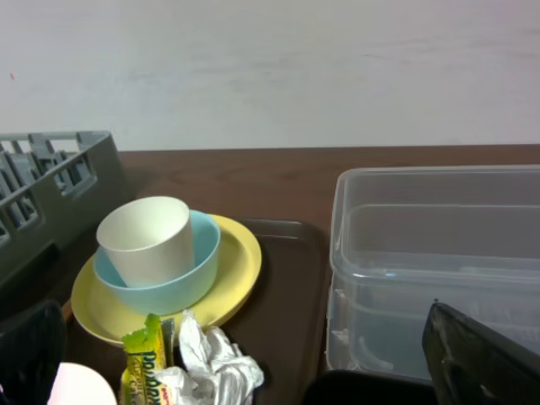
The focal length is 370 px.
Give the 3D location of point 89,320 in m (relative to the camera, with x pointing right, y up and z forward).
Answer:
(-0.159, -0.104, 0.309)

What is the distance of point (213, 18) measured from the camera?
21.00 inches

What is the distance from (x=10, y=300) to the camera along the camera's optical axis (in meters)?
0.340

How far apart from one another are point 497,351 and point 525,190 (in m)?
0.270

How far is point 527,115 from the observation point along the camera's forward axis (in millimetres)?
521

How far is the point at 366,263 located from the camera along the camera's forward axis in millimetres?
347

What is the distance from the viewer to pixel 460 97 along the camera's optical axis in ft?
1.723

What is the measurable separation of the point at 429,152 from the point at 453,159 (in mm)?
36

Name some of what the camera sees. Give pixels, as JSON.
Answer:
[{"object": "light blue bowl", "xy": [198, 264]}, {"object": "white cup", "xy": [147, 243]}]

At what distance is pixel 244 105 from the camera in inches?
23.42

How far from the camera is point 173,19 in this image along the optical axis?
1.788ft

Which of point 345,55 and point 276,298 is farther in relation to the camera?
point 345,55

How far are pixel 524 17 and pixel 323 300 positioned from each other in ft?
1.405

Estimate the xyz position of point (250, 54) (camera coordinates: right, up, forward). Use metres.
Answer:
(-0.031, 0.224, 0.550)

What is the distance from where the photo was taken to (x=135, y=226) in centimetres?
30.9

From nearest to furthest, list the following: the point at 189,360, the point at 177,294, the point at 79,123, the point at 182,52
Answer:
the point at 189,360
the point at 177,294
the point at 182,52
the point at 79,123

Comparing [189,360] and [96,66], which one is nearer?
[189,360]

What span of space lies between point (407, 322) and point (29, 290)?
356mm
